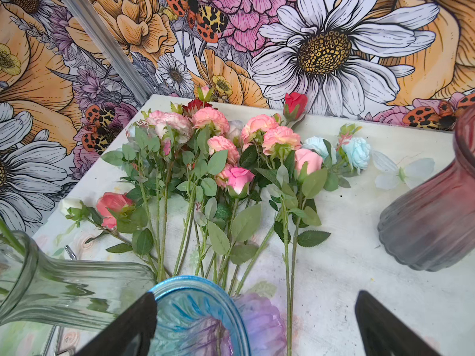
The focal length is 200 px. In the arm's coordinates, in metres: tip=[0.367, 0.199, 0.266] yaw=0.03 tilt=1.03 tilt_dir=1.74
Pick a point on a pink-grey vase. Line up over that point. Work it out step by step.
Pink-grey vase: at (442, 218)
Going straight down, the gripper lands at: (291, 311)
Gap right in the image ~ 0.172 m
Gap up in the image ~ 0.078 m
Image right, in the arm's axes = (cos(yaw), sin(yaw)) = (cos(0.03), sin(0.03)) = (1.000, 0.030)
Image up, in the arm's axes = (-sin(yaw), cos(yaw)) = (-0.030, 1.000)
Move = gap right * image right + gap up * image up = 0.172 * (1.000, 0.030) + 0.078 * (-0.030, 1.000) = (0.170, 0.083) m
New position = tip + move = (0.367, 0.199) + (0.170, 0.083) = (0.537, 0.282) m
Length of the move = sqrt(0.170**2 + 0.083**2) = 0.189 m
Lined up to begin with (within 0.02 m)? 0.189 >= 0.02, so no
